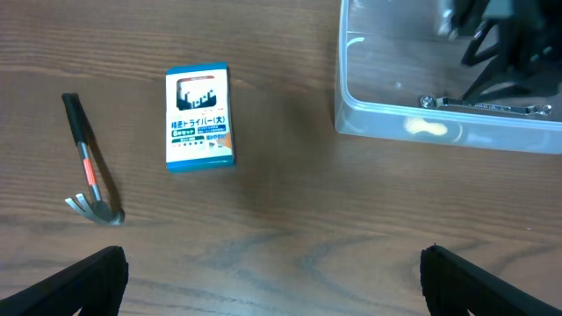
> Which way across the photo must the blue-and-white box at (199, 140) be dragged so that it reaches the container at (399, 61)? Pick right or left.
(a) right (b) left
a
> To get to the container at (399, 61), what vertical direction in the photo does the blue-and-white box at (199, 140) need to move in?
(a) up (b) down
a
